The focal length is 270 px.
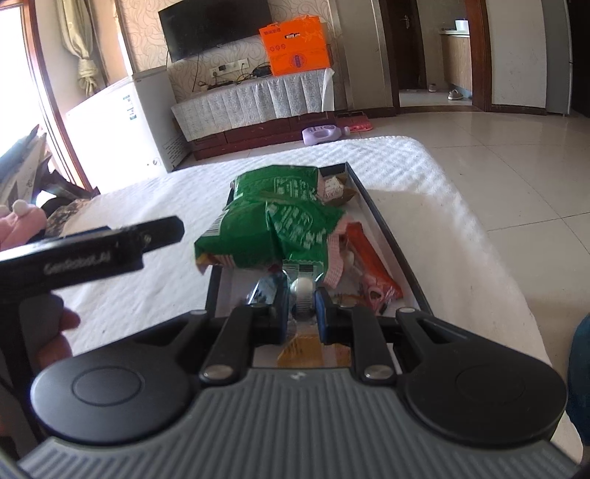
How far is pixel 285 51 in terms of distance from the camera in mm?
1569

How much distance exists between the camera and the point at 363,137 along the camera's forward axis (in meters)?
1.818

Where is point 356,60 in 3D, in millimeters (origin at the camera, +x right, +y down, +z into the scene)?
(456, -1357, 1890)

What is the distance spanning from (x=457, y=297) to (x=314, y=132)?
5.727 ft

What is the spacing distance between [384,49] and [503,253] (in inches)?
72.66

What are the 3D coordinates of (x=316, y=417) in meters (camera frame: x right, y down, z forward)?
(0.003, 0.039, 0.046)

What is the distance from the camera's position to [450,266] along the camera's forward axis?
243 millimetres

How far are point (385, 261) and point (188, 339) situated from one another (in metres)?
0.222

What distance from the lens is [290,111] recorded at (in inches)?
72.30

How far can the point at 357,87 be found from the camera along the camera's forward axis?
2027mm

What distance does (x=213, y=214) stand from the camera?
424 millimetres

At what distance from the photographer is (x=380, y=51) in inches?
71.63

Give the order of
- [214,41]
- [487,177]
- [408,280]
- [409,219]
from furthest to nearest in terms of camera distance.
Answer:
1. [214,41]
2. [487,177]
3. [409,219]
4. [408,280]

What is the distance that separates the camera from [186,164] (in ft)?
6.874

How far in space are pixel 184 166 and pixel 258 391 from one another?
2.277 m

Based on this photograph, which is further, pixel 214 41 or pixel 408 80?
pixel 408 80

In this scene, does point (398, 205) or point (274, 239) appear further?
point (398, 205)

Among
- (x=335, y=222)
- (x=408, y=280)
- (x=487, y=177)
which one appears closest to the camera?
(x=408, y=280)

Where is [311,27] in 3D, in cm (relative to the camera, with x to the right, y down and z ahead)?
(7.1, -128.3, 140.7)

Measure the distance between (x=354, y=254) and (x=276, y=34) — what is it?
5.885ft

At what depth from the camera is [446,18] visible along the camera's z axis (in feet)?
7.693

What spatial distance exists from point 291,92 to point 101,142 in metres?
1.622

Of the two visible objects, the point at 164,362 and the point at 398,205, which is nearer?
the point at 164,362
